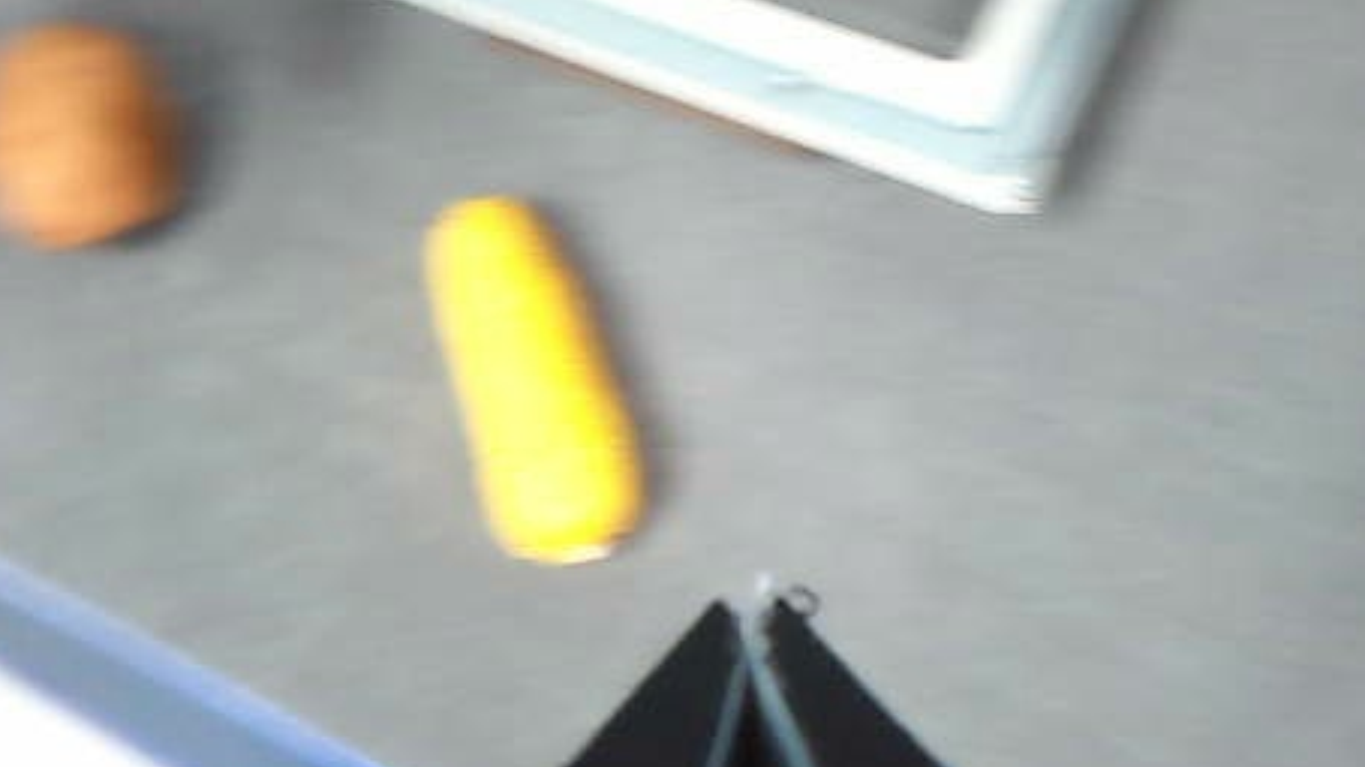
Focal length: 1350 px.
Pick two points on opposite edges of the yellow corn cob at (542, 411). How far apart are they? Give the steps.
True span ≈ 13.0 cm
Edge pixels: (488, 201), (581, 559)
Span in pixels = √((581 − 488)² + (559 − 201)²) = 370 px
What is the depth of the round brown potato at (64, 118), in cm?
49.9
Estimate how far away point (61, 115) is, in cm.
48.3
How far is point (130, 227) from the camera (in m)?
0.53
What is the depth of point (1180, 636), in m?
0.42
